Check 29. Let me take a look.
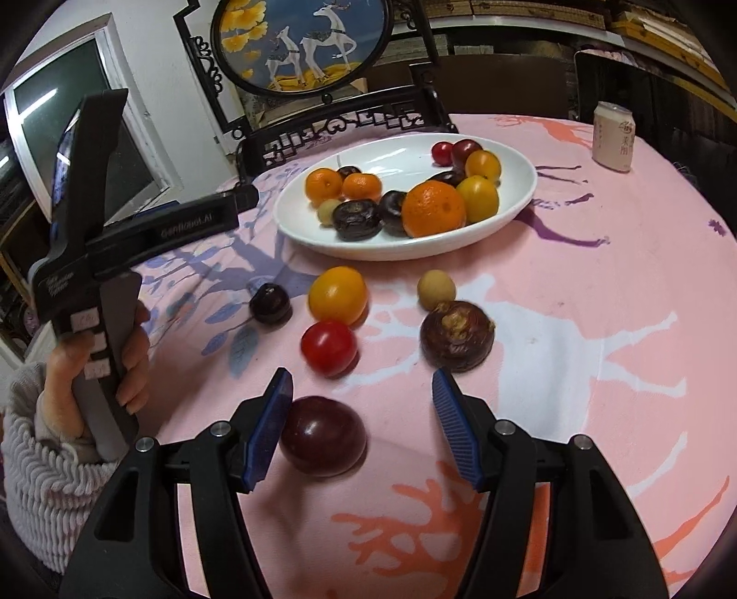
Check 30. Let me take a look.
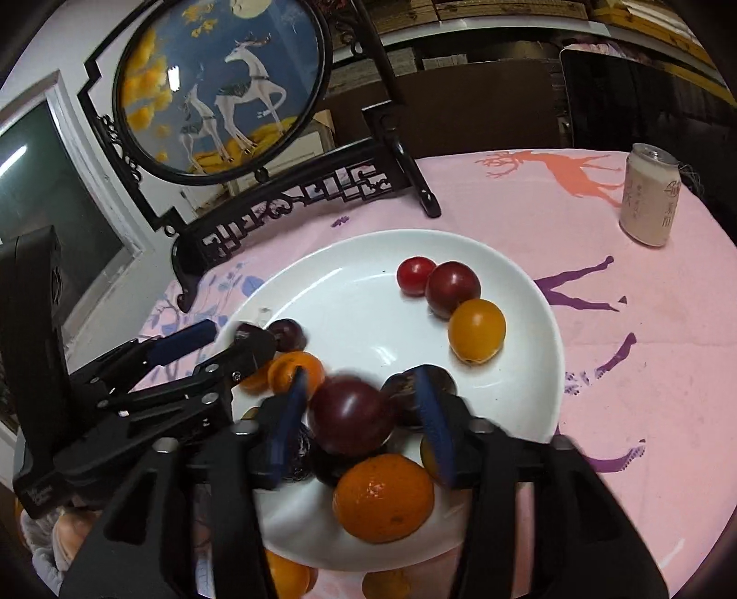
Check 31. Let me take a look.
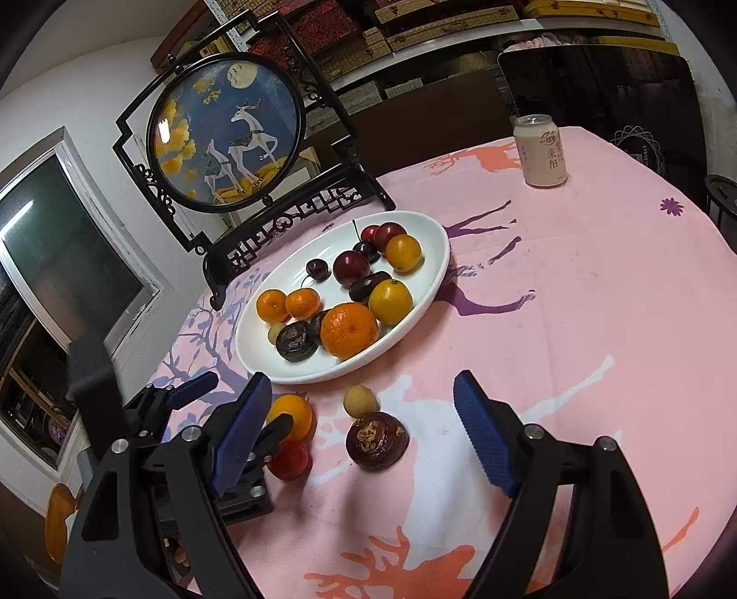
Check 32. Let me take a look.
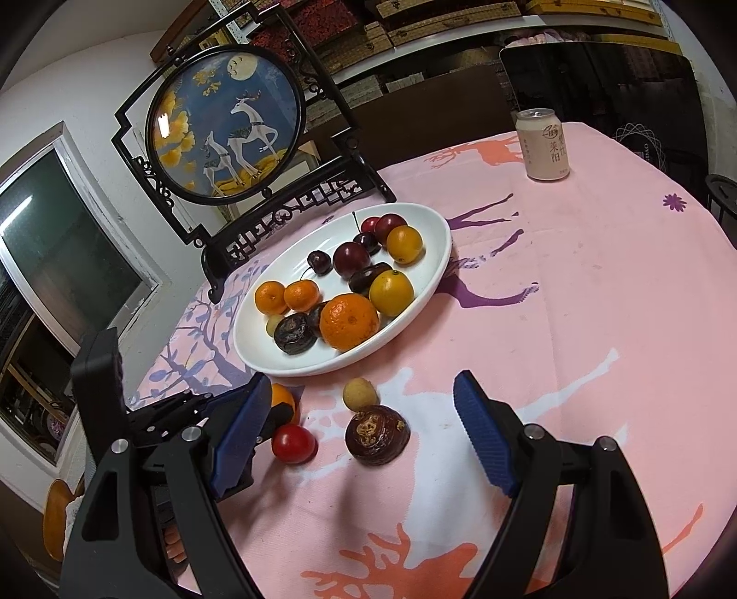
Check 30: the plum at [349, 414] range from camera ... 105 mm
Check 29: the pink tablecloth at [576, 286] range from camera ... 151 mm
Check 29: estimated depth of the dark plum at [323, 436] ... 107 mm
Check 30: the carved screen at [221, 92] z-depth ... 243 mm
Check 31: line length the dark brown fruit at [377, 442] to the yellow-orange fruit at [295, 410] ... 74 mm
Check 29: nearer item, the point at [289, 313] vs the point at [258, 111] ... the point at [289, 313]
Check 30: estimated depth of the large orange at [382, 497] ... 94 mm
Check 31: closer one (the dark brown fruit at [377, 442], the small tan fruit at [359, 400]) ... the dark brown fruit
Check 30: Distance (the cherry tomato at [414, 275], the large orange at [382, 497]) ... 154 mm
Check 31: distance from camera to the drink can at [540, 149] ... 259 mm
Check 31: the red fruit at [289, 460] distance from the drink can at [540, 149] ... 410 mm
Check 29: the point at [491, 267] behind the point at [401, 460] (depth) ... 65 mm
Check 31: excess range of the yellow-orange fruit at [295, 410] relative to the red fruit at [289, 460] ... 27 mm
